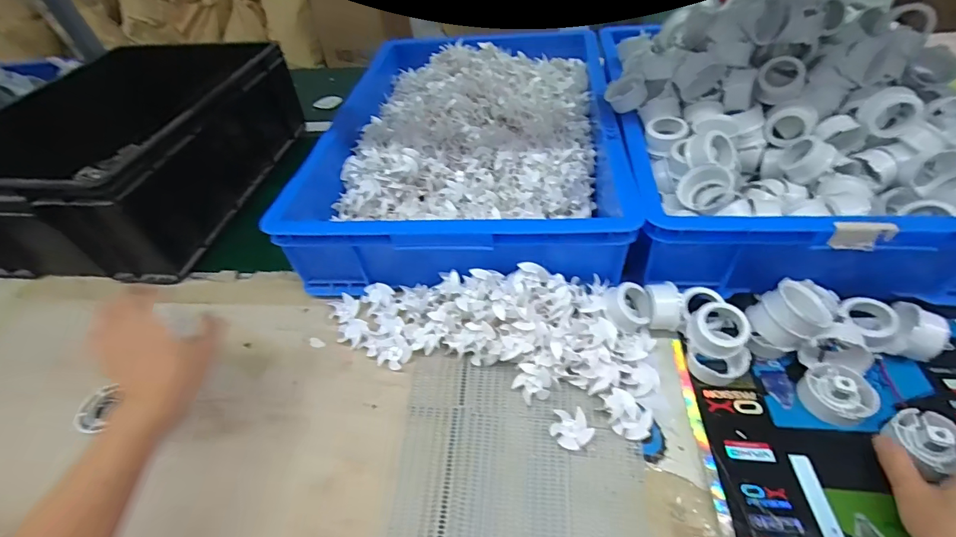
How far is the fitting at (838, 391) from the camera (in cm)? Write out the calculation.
Opposite edges: (796, 395), (879, 395)
True size: about 7.8 cm
Apparent size = 879 - 796 = 83 px
Focal length: about 430 px
Depth = focal length * true size / apparent size = 430 * 7.8 / 83 = 40.4 cm
